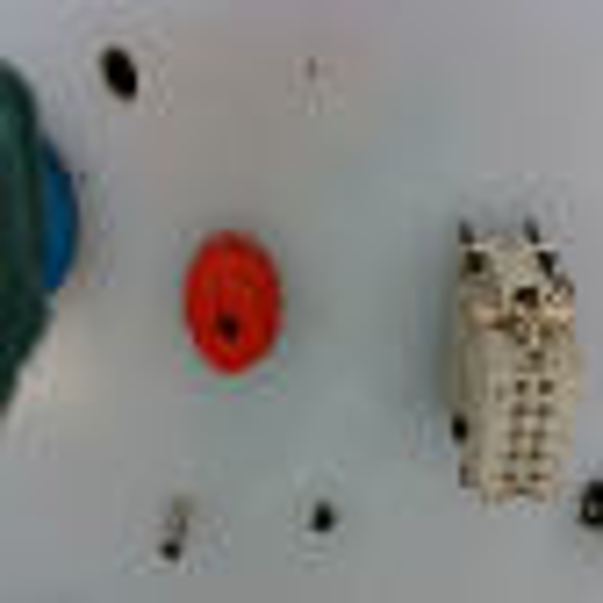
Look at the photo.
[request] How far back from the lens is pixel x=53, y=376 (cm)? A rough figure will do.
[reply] 29 cm.
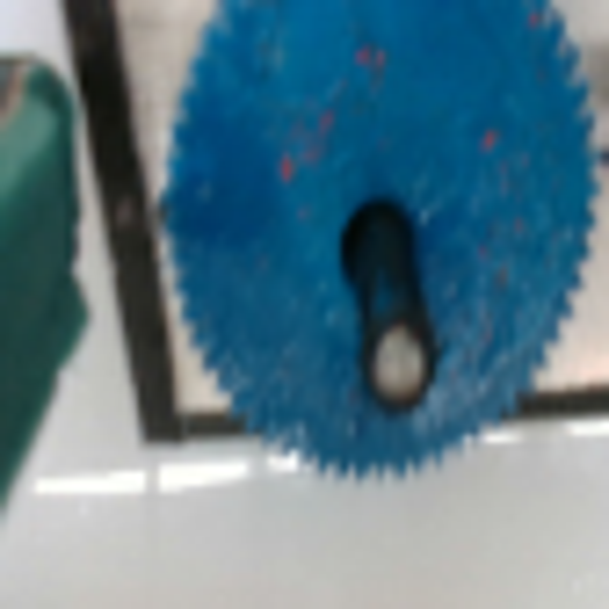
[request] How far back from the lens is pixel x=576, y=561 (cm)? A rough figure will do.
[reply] 34 cm.
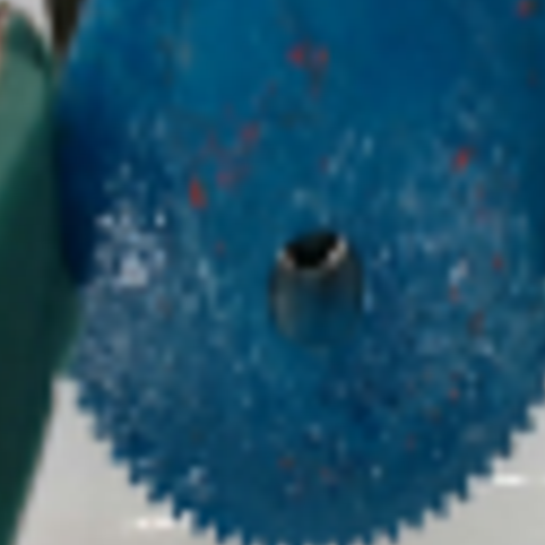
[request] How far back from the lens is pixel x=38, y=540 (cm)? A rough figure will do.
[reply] 32 cm.
